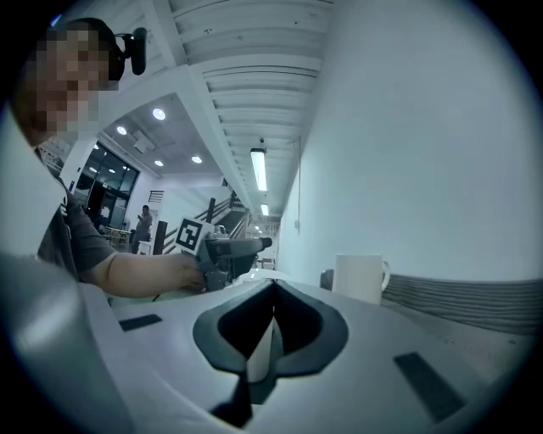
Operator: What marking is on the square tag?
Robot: It has a black-and-white blocky marker pattern, like a fiducial code.
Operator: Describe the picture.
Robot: A fisheye view past dark gripper jaws shows a white surface with a mug by a pale wall, while a person with a head-mounted device holds a gadget bearing a square marker on the left.
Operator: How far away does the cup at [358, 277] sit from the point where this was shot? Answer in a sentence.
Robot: It's about 16.3 cm away.
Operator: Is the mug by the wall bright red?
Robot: No, the mug by the wall is white.
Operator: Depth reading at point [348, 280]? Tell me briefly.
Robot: Close to 17.1 cm.
